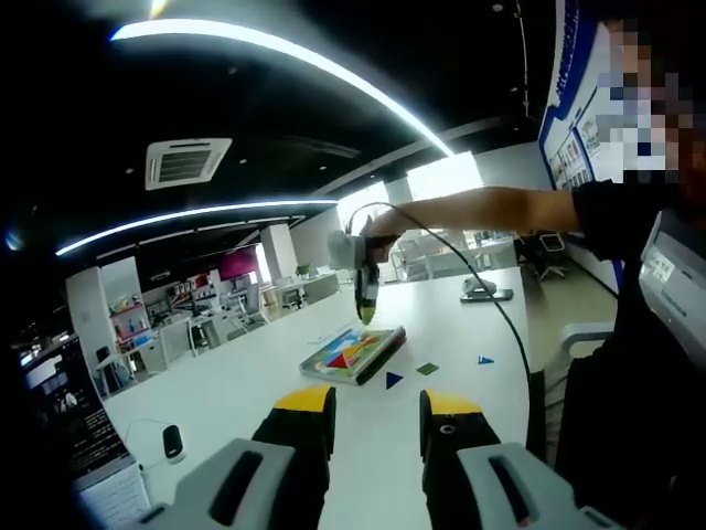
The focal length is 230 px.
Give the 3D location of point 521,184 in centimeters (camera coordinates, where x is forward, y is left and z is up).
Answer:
(292.6, -245.6, 155.2)

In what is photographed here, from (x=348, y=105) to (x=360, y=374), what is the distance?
8.775ft

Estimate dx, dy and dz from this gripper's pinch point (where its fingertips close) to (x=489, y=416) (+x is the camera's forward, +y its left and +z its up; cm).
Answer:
(9.3, -14.7, -11.1)

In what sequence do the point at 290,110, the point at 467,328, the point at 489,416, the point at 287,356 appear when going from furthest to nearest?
the point at 290,110
the point at 287,356
the point at 467,328
the point at 489,416

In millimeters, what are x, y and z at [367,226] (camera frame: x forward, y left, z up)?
(447, 1, 106)

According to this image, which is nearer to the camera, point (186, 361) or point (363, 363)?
point (363, 363)

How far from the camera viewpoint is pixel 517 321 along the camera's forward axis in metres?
0.40

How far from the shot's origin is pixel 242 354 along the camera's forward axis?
68.6 cm

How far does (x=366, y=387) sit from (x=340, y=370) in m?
0.07

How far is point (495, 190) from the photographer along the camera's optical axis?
344 mm

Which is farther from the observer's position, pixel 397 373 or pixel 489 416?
pixel 397 373

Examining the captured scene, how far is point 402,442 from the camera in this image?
226 millimetres

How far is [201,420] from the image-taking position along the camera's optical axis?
319 mm

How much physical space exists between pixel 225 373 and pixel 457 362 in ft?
2.01

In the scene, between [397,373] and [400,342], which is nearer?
[397,373]

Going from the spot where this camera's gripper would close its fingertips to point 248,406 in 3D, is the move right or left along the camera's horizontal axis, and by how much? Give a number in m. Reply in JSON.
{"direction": "left", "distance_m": 0.231}

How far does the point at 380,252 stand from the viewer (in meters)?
0.46

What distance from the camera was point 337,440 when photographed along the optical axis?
25.3 centimetres

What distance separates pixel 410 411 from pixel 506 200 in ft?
1.21

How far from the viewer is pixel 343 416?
300 millimetres

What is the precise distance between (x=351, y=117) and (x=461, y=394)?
9.590 ft

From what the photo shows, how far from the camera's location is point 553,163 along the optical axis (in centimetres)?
230.7

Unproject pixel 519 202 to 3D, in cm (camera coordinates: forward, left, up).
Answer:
(32.8, -26.2, 13.7)

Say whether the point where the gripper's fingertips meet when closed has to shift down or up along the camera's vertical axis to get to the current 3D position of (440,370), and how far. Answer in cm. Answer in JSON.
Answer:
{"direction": "down", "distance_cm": 9.5}

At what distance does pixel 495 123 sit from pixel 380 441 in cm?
389.3

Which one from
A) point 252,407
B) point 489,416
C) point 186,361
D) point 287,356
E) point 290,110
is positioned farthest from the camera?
point 290,110

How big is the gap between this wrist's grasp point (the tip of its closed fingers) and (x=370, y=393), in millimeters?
254
